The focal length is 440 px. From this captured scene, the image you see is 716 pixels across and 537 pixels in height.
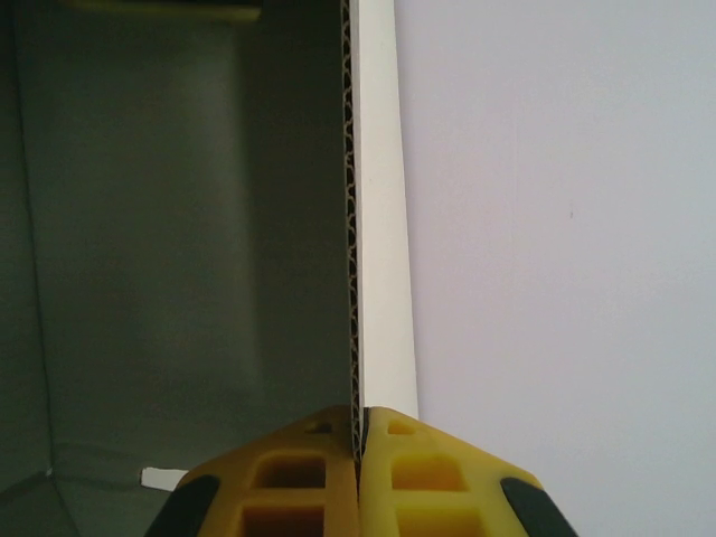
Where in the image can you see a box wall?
(168,224)

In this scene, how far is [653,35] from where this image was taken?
0.372 metres

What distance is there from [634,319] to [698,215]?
0.380ft

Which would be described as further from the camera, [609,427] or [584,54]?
[609,427]

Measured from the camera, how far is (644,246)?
16.50 inches

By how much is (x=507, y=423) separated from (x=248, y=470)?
0.555 meters

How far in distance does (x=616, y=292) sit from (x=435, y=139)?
0.810 ft

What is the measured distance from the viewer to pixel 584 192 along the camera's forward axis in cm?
43.0

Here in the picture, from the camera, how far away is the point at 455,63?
1.447ft

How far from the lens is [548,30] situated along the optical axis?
40.4cm

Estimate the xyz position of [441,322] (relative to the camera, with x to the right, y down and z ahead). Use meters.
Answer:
(0.100, 0.068, 0.543)

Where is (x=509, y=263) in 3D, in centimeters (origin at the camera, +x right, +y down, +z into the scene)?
(16.5, -0.5, 48.4)

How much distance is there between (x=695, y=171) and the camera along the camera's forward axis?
38.4cm

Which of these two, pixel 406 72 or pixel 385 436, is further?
pixel 406 72

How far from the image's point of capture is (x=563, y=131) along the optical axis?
42.1cm

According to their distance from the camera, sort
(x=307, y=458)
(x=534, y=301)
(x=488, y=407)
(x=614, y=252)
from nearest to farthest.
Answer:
(x=307, y=458)
(x=614, y=252)
(x=534, y=301)
(x=488, y=407)

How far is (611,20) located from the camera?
382 mm

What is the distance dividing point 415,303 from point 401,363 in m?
0.080
